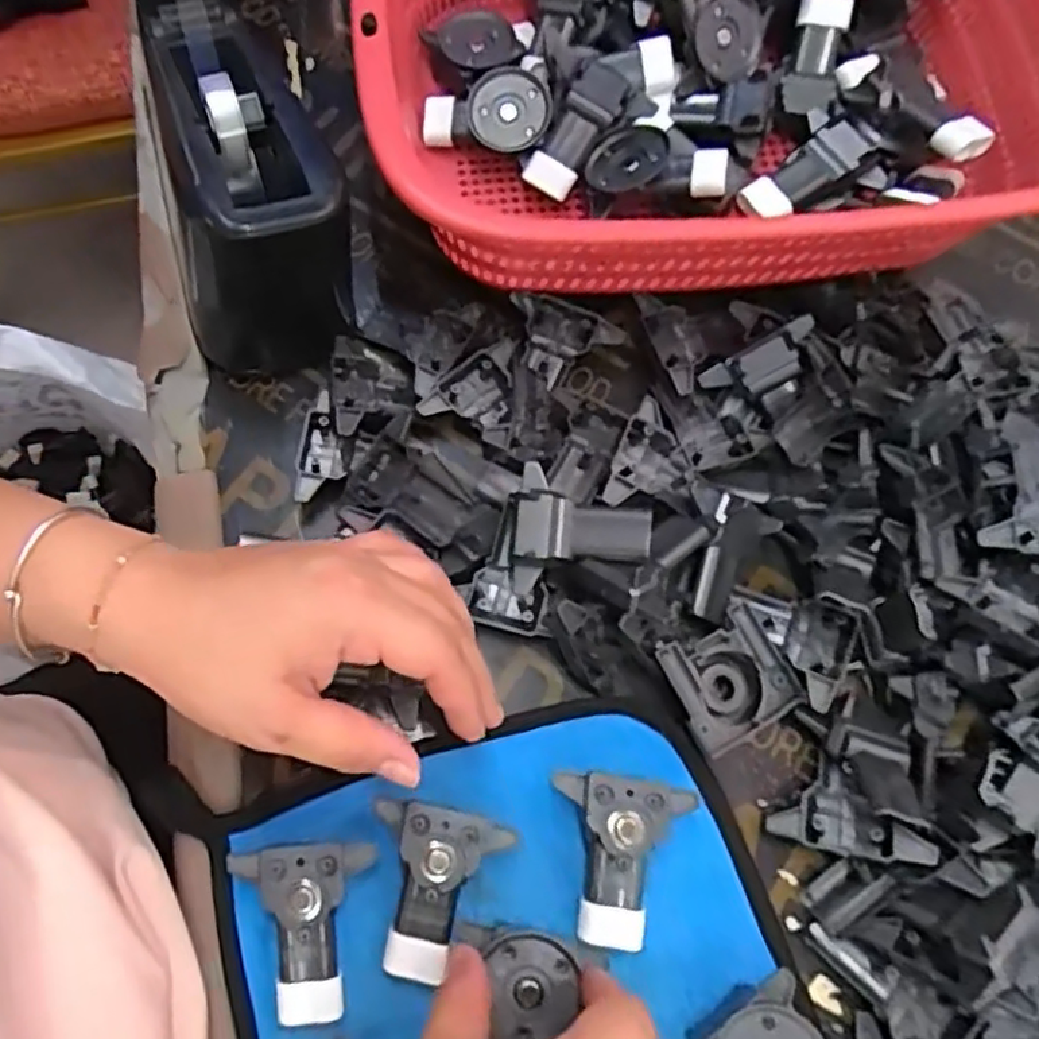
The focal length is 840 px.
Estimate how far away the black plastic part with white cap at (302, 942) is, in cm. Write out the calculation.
Endpoints: (302, 843), (302, 1027)
True size ≈ 7.2 cm
Size in pixels = 1027 - 843 = 184 px
Distance from the camera = focal length · true size / size in pixels = 840 · 7.2 / 184 = 32.9 cm
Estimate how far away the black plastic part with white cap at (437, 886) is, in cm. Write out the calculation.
Endpoints: (437, 804), (437, 986)
True size ≈ 7.2 cm
Size in pixels = 986 - 804 = 182 px
Distance from the camera = focal length · true size / size in pixels = 840 · 7.2 / 182 = 33.2 cm
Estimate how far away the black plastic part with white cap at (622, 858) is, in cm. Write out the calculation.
Endpoints: (625, 775), (625, 953)
True size ≈ 7.2 cm
Size in pixels = 953 - 775 = 178 px
Distance from the camera = focal length · true size / size in pixels = 840 · 7.2 / 178 = 34.0 cm
